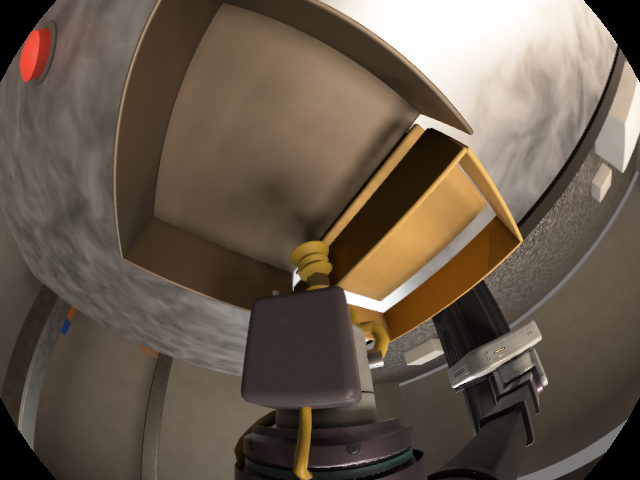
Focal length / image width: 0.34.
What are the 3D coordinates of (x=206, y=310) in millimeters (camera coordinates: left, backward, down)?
(148, -243, 92)

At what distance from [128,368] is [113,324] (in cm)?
359.7

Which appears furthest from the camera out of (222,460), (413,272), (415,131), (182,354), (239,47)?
(222,460)

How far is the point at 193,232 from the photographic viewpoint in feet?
0.515

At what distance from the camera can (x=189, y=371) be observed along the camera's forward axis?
2.671 metres

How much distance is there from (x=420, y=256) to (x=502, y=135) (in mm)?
132

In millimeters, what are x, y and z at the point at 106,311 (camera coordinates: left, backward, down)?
(443, -269, 148)

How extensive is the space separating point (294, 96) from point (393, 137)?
0.213 ft

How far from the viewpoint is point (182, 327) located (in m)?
0.282

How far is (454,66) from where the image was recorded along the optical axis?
86 millimetres

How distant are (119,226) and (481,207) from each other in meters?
0.266

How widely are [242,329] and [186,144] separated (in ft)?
0.838

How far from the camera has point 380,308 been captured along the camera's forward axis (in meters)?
0.257

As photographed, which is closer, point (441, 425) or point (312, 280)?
point (312, 280)

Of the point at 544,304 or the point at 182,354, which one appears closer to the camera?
the point at 182,354

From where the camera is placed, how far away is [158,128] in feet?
0.295

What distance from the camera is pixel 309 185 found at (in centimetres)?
13.9

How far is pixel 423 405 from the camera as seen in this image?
177.01 inches

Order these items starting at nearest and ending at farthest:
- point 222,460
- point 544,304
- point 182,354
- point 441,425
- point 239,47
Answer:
point 239,47, point 182,354, point 222,460, point 544,304, point 441,425

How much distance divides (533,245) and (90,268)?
2.874 meters

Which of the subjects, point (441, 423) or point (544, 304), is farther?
point (441, 423)

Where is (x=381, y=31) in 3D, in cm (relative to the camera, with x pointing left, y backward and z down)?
(-3.5, -7.7, -11.8)

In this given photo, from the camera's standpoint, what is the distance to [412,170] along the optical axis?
95mm
